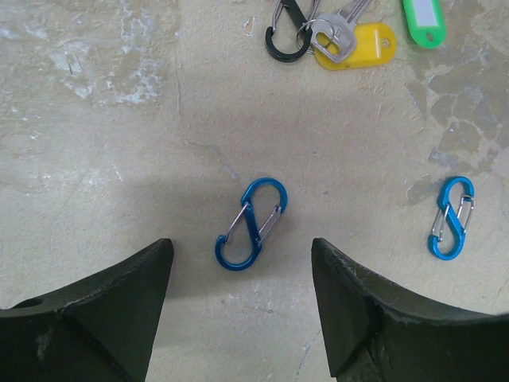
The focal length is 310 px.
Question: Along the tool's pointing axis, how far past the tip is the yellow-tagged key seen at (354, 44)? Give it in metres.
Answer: ~0.083 metres

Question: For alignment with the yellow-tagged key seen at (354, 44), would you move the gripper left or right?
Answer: right

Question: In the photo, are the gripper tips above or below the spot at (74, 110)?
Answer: below

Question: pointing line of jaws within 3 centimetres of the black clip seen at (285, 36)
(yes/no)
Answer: no

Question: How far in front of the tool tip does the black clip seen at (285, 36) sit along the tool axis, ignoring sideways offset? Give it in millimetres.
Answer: ~84 millimetres

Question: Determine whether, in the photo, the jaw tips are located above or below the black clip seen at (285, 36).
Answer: below

